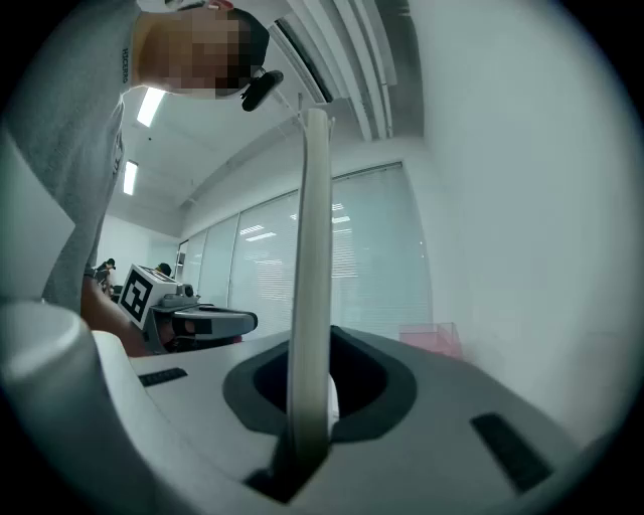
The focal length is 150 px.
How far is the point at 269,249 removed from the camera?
1.64m

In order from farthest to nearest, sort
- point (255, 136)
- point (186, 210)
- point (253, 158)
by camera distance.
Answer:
point (186, 210), point (253, 158), point (255, 136)

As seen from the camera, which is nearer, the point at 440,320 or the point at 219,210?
the point at 440,320

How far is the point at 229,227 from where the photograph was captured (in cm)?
218.5

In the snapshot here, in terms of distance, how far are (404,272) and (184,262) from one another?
4.52m

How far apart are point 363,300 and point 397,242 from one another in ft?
1.66

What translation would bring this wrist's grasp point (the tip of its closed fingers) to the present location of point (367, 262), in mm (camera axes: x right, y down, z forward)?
(361, 2, 1052)

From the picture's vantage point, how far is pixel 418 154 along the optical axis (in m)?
1.10

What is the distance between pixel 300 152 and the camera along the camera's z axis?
1.80 metres

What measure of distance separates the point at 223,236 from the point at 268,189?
110.2 centimetres

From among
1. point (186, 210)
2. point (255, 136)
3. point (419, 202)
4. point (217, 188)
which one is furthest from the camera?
point (186, 210)

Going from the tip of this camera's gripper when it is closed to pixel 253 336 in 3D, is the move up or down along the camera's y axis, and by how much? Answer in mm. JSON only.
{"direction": "down", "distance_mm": 848}

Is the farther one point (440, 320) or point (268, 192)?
point (268, 192)

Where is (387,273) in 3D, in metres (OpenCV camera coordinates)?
(0.485, 0.134, 1.072)

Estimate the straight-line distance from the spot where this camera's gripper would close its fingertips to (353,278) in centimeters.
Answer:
110.8

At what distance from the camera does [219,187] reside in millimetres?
2808

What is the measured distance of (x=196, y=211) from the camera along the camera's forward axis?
327.2 cm

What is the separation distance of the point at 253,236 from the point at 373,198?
1484mm

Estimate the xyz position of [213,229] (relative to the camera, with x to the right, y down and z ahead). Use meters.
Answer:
(-2.036, -0.473, 2.485)

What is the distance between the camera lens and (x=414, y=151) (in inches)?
44.38

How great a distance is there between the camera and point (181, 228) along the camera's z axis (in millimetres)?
3734

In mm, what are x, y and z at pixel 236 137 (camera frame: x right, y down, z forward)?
(-1339, -1848, 1846)

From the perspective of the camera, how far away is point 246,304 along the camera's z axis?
163.6cm

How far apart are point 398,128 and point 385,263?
146.1 cm

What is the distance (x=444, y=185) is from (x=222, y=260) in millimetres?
2803

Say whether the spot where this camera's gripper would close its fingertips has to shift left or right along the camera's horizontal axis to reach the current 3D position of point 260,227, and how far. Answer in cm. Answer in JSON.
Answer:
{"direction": "left", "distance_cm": 77.5}

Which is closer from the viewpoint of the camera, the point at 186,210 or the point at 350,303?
the point at 350,303
